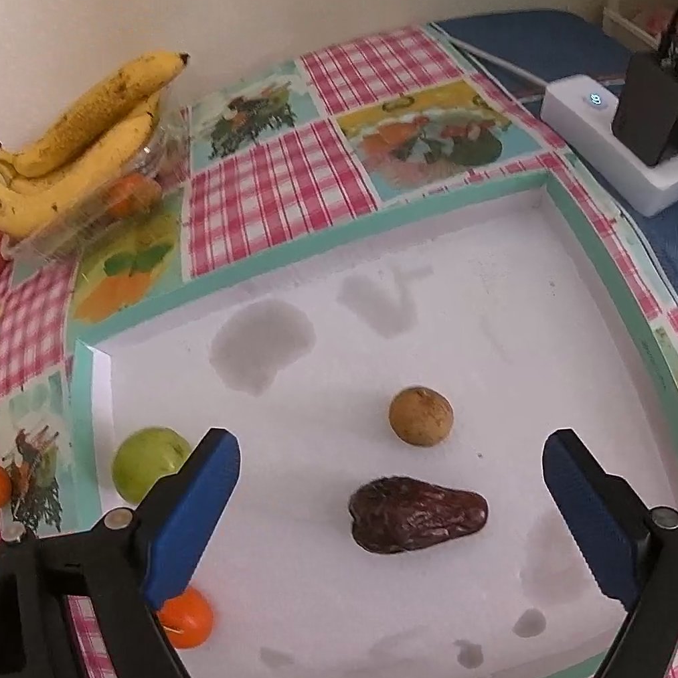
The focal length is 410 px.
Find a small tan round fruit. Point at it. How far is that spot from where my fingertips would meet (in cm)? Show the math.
Where the fingertips would meet: pixel (391, 434), depth: about 12.9 cm
Small tan round fruit: pixel (421, 415), depth: about 16.0 cm
Forward = object depth - fingertip depth = 16.0 - 12.9 = 3.1 cm
Right of the fingertips: about 1.2 cm
Down from the fingertips: about 0.1 cm
Total distance = sqrt(forward^2 + right^2 + down^2) = sqrt(3.1^2 + 1.2^2 + 0.1^2) = 3.3 cm
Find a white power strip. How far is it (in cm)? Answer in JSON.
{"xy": [577, 107], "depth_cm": 22.9}
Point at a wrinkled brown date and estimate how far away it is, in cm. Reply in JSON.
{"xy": [395, 515], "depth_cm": 14.0}
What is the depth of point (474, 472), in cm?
16.9
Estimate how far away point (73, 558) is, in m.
0.052
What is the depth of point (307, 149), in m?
0.276
